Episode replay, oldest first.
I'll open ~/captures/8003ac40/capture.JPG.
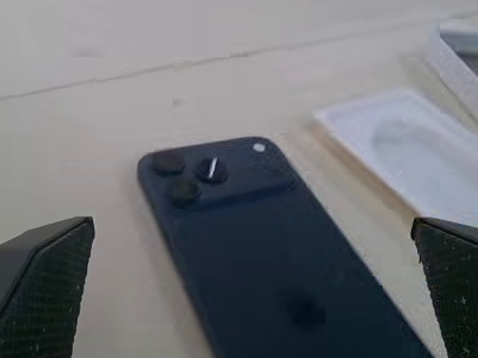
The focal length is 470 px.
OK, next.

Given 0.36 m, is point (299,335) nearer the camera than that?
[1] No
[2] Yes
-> [2] Yes
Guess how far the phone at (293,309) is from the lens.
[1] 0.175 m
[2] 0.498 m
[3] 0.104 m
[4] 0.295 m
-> [1] 0.175 m
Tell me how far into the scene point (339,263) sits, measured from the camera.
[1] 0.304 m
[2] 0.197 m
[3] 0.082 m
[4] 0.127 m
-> [2] 0.197 m
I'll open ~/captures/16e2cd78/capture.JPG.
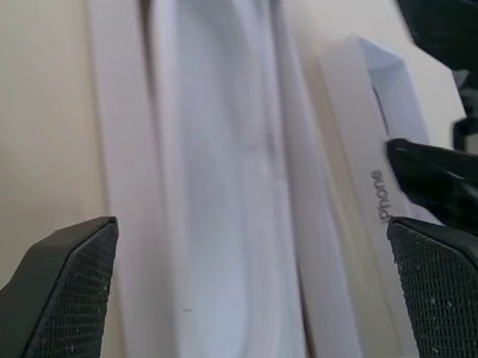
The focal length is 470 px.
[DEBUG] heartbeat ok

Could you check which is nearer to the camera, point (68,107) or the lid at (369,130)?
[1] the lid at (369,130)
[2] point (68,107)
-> [2] point (68,107)
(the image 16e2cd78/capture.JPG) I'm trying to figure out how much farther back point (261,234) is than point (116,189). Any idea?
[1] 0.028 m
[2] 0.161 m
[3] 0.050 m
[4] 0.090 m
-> [3] 0.050 m
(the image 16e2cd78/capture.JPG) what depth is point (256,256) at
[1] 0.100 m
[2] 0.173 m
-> [2] 0.173 m
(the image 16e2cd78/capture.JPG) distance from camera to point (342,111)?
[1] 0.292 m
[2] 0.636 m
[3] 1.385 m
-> [1] 0.292 m
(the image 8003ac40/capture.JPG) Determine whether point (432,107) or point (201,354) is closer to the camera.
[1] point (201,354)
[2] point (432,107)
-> [1] point (201,354)
